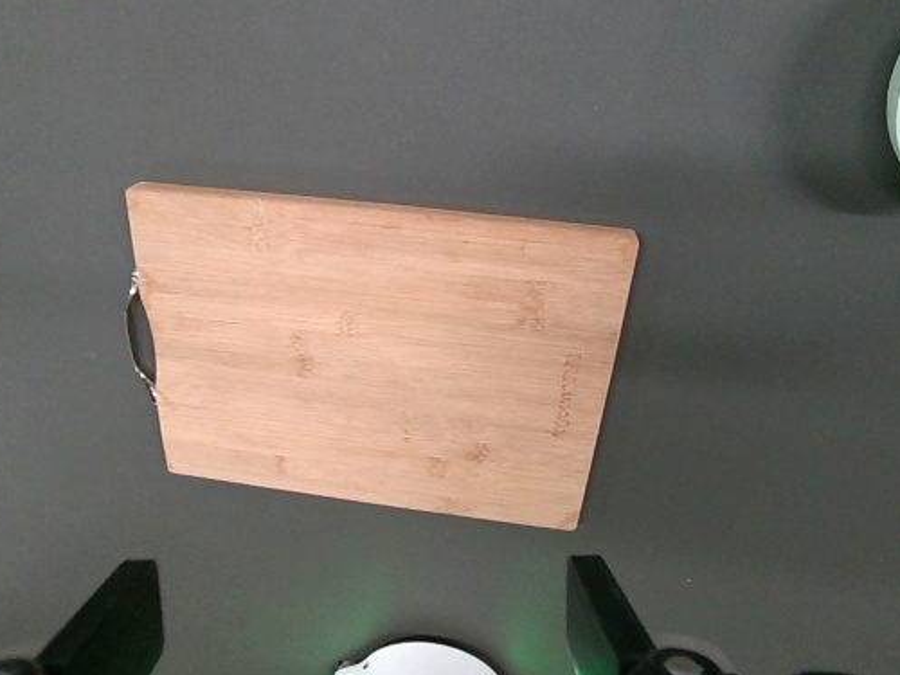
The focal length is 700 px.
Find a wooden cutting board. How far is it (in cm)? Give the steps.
Position in the image: (378, 359)
Edges: (128, 331), (610, 381)
Size in the image = √((610 - 128)² + (381 - 331)²) = 485 px
Actual size ≈ 35.2 cm
Distance = focal length × actual size / size in the image = 700 × 35.2 / 485 = 50.8 cm
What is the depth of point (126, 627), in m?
0.13
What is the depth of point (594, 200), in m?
0.43
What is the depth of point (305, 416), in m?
0.52
